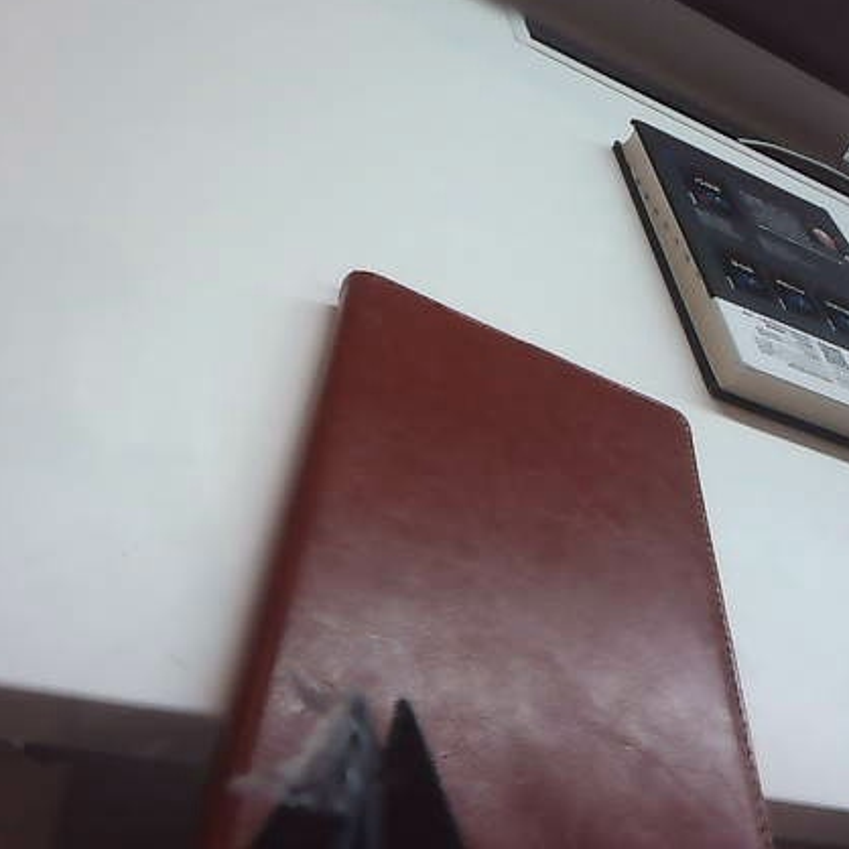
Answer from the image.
Q: The distance from the gripper fingertips to the red book at 498,606 is what? Answer in inches.
A: Roughly 6.5 in.
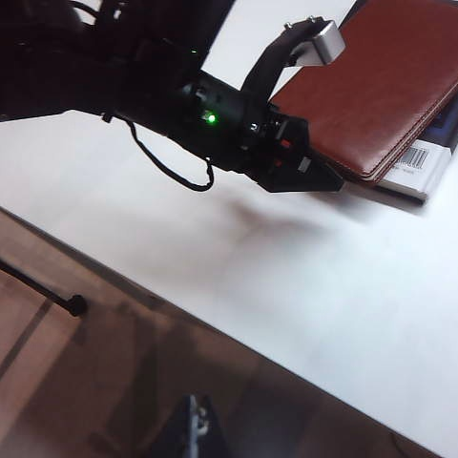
Q: The distance from the gripper fingertips to the red book at 390,80 is what? Answer in inches.
A: Roughly 16.4 in.
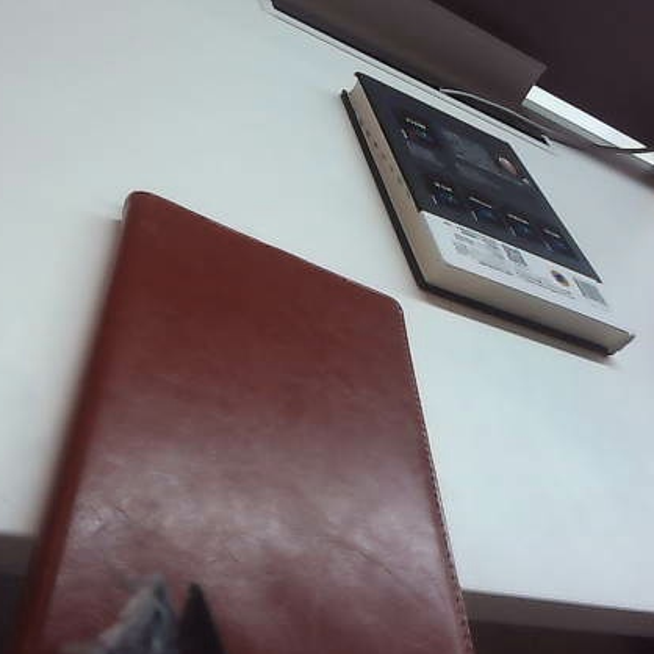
Q: The distance from the gripper fingertips to the red book at 244,465 is what? Answer in inches.
A: Roughly 5.9 in.
